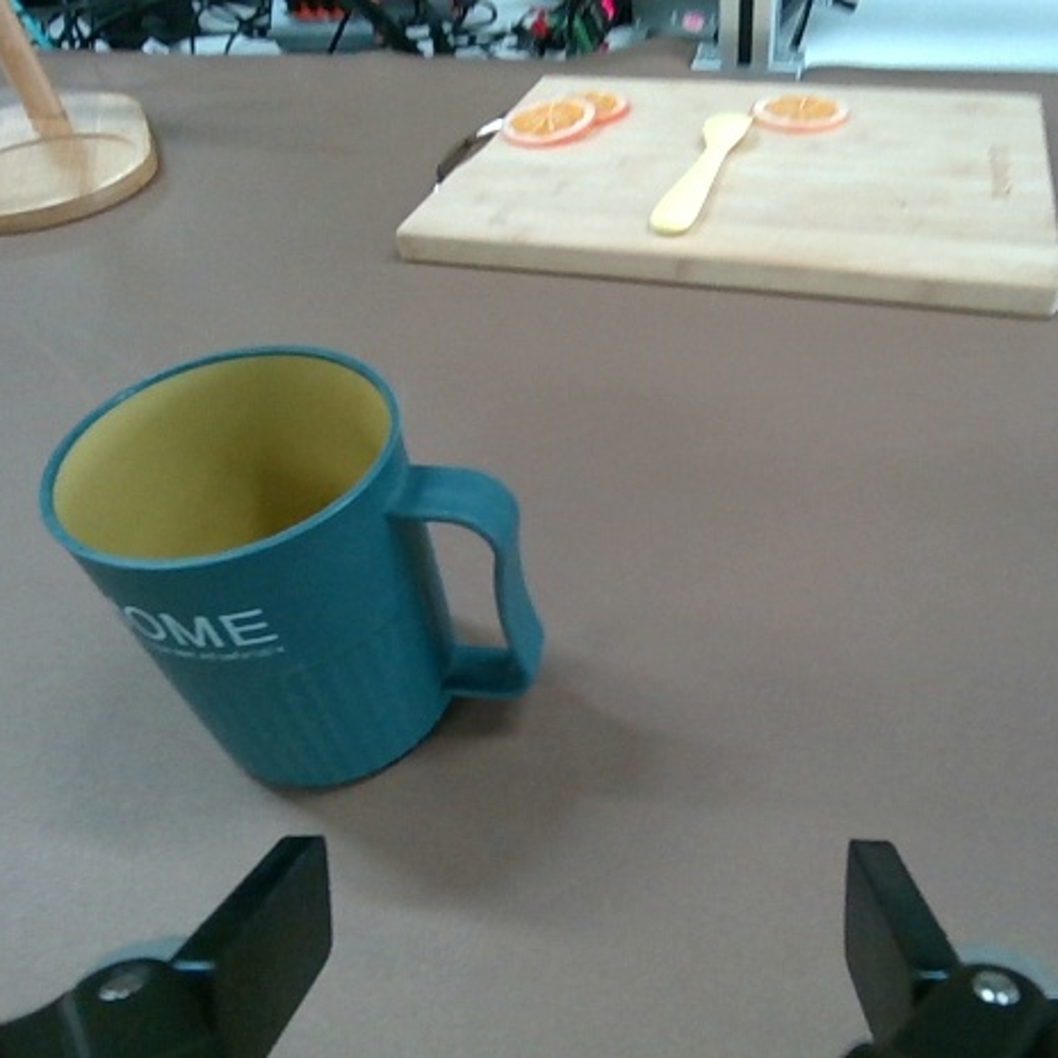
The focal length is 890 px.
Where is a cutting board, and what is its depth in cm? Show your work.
Pixel: (922, 204)
Edge pixels: (475, 156), (1054, 208)
Span in the image = sqrt((1054 - 475)**2 + (208 - 156)**2) = 581 px
Physical span ~ 32.3 cm
Depth = focal length * physical span / span in the image = 890 * 32.3 / 581 = 49.5 cm
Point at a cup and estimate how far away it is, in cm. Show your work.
Pixel: (242, 500)
Edge pixels: (167, 370), (442, 714)
Span in the image = sqrt((442 - 167)**2 + (714 - 370)**2) = 440 px
Physical span ~ 12.0 cm
Depth = focal length * physical span / span in the image = 890 * 12.0 / 440 = 24.3 cm
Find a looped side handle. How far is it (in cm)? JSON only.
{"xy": [470, 500], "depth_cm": 21.2}
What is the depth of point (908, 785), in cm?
24.6
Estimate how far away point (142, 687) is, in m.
0.28
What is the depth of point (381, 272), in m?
0.46
